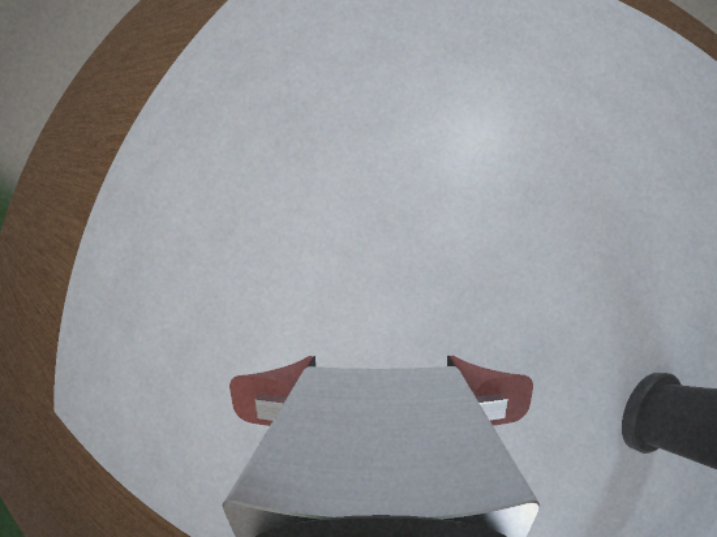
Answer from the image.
| TCP to the point at (599, 310) along tool axis | 9.7 cm |
| fingertips nearer the point at (175, 462) or the point at (583, 300) | the point at (583, 300) |
| the point at (599, 310) lateral position vs fingertips | 21.6 cm to the right |
